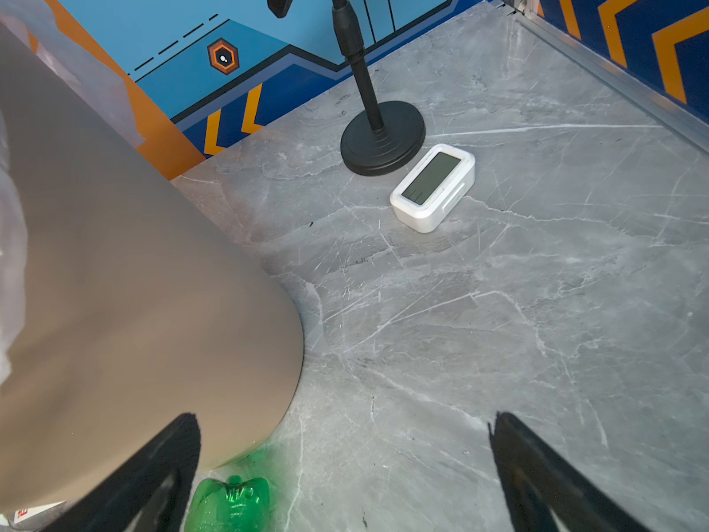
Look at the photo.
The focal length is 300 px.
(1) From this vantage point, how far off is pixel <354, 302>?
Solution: 317 millimetres
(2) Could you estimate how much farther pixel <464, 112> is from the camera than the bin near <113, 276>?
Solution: 245 millimetres
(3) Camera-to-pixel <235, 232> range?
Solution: 427 millimetres
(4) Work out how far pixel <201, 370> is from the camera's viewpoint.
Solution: 184 millimetres
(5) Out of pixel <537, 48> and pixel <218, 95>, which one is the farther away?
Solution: pixel <218, 95>
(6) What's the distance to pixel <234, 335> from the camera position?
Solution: 209 millimetres
